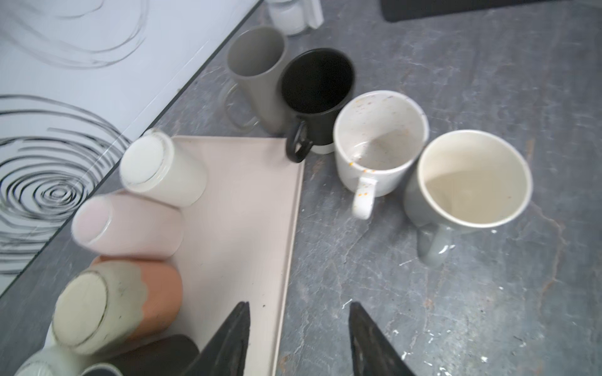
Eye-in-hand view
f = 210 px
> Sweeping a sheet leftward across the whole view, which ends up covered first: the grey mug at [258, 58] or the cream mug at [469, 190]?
The cream mug
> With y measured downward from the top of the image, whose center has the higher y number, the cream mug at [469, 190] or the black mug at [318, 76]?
The cream mug
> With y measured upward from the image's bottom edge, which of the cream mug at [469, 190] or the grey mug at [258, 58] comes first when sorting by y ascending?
The cream mug
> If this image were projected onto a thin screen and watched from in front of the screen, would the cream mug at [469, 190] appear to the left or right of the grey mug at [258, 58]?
Right
